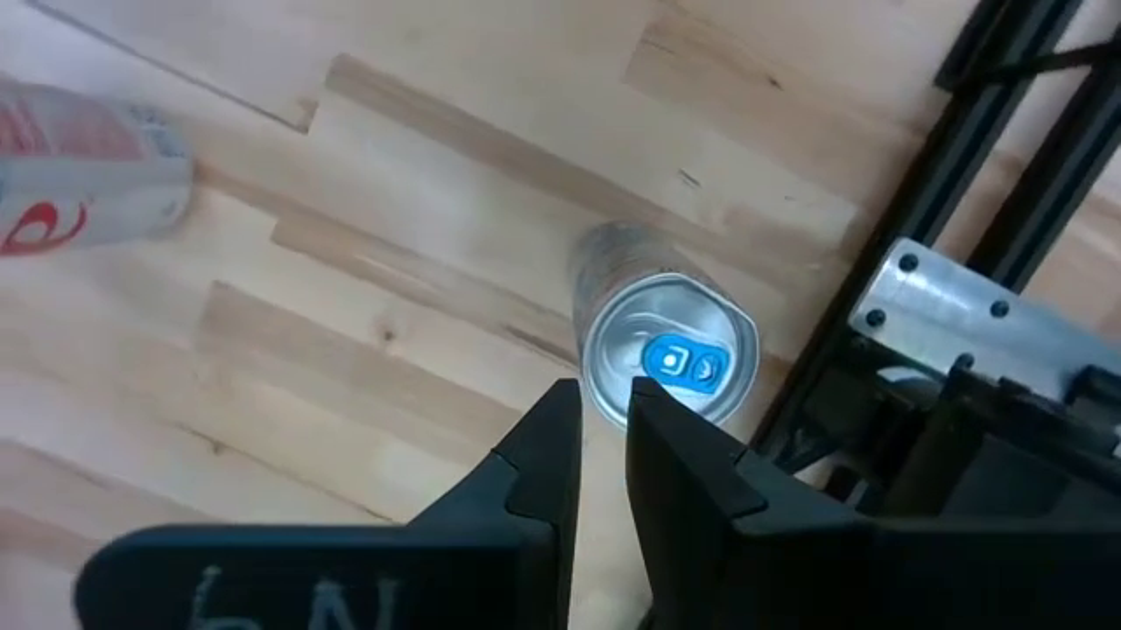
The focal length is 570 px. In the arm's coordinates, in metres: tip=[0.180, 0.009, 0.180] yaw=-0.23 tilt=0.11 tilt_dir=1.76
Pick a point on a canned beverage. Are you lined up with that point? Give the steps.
Canned beverage: at (95, 158)
Going straight down, the gripper lands at: (602, 321)
Error right in the image ≈ -0.193 m
Error up in the image ≈ 0.047 m
Image right, in the arm's axes = (cos(yaw), sin(yaw)) = (cos(-0.23), sin(-0.23)) = (0.974, -0.228)
Image up, in the arm's axes = (-sin(yaw), cos(yaw)) = (0.228, 0.974)
Move = error right * image right + error up * image up = -0.193 * (0.974, -0.228) + 0.047 * (0.228, 0.974) = (-0.177, 0.090) m
Target = tip + move = (0.180, 0.009) + (-0.177, 0.090) = (0.003, 0.099) m
Length of the move = sqrt((-0.177)^2 + 0.090^2) = 0.199 m
Lined up (within 0.02 m)? 0.199 >= 0.02, so no
